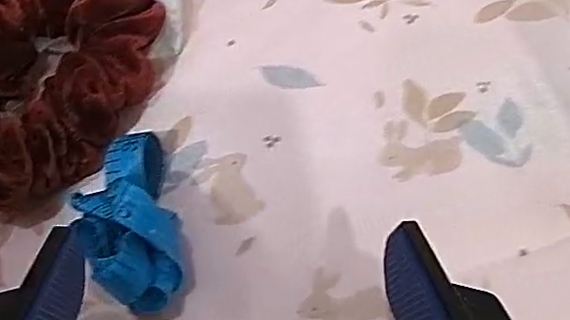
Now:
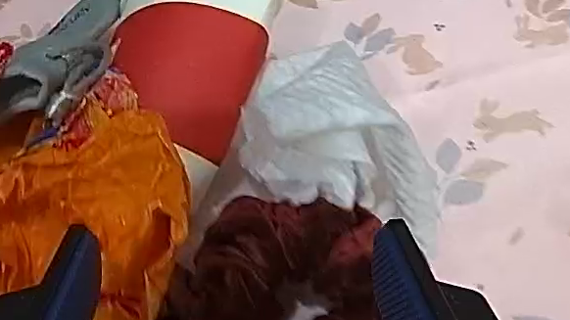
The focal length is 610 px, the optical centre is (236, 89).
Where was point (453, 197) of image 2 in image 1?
out of view
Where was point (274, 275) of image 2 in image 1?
[31, 22]
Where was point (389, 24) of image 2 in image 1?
out of view
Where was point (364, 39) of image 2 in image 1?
out of view
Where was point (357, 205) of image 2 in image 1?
out of view
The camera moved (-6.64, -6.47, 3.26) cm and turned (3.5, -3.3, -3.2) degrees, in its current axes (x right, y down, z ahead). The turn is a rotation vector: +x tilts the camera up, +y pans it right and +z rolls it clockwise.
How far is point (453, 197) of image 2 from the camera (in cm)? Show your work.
In image 1: out of view, so can't triangulate
Estimated depth ≈ 19.7 cm
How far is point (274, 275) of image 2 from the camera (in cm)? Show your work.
In image 1: (31, 22)
Lens distortion: too large to triangulate
Estimated depth ≈ 16.1 cm
